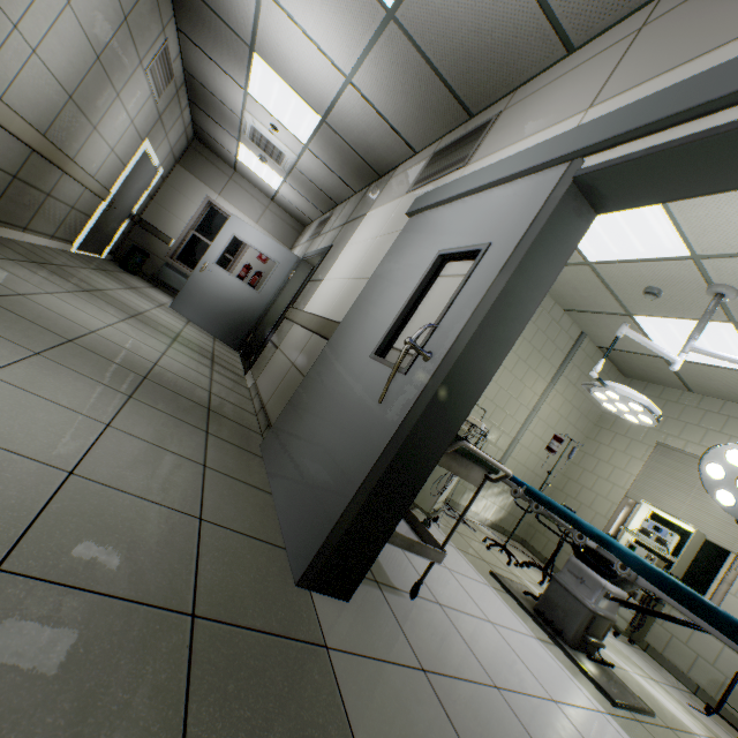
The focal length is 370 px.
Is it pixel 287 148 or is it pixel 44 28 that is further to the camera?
pixel 287 148

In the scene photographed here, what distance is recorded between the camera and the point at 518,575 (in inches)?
157

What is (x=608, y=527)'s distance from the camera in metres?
5.25

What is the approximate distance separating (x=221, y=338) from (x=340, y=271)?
11.3ft

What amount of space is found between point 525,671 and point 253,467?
77.1 inches

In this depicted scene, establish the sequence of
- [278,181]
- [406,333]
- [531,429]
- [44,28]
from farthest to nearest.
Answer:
[278,181] > [531,429] > [44,28] > [406,333]

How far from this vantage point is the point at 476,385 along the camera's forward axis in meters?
1.66

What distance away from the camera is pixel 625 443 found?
5680mm

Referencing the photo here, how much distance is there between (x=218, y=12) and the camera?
3939 mm

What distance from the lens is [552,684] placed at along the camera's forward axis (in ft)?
6.95

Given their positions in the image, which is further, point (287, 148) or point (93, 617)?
point (287, 148)

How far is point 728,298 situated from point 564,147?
9.62 ft

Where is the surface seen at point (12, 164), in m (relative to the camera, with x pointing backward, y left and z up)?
(-3.53, 3.41, 1.96)

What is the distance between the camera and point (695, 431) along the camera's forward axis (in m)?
5.07

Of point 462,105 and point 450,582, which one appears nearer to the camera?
point 450,582

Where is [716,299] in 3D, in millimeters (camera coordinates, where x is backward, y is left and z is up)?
(-3287, -3097, 621)

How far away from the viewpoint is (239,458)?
7.82ft

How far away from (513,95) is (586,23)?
65 cm

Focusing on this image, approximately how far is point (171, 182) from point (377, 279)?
8.00 m

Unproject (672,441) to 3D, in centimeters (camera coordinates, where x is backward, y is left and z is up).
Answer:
(-522, -430, -102)

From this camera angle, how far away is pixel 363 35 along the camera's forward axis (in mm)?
3109

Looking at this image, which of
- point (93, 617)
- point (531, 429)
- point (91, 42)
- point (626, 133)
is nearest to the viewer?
point (93, 617)

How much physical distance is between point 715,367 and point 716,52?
4355 mm
